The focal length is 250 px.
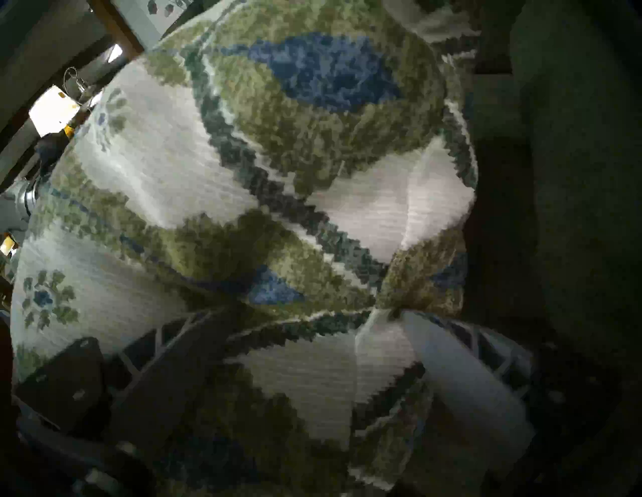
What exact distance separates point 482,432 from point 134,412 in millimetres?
95

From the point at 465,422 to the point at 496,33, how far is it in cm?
52.8

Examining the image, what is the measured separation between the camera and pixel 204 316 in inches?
3.57

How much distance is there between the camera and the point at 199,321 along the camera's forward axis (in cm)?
8.6

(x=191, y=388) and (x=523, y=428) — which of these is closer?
(x=523, y=428)

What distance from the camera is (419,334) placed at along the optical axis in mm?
96

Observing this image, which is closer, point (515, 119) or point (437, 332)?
point (437, 332)

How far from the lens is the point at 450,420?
12.0cm

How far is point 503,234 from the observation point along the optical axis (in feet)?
0.529

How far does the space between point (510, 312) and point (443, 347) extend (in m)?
0.091

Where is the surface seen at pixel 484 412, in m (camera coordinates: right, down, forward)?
(0.048, 0.048, 0.059)

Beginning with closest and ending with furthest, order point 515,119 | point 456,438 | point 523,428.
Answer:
1. point 523,428
2. point 456,438
3. point 515,119

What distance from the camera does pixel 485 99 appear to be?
28.3cm

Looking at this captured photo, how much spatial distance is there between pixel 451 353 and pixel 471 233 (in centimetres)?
13.0

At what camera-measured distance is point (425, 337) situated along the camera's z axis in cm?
9.1

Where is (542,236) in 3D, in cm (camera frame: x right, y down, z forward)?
(10.9, -0.5, 10.2)

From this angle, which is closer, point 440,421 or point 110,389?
point 110,389

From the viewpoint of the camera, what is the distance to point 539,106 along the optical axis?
12.3 cm

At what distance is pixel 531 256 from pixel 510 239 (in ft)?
0.065

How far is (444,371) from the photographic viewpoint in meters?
0.078

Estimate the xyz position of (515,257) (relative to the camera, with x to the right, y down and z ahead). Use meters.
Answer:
(0.134, 0.007, 0.148)

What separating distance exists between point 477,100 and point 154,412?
1.400 feet

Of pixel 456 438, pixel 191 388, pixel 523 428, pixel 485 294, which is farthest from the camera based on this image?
pixel 485 294
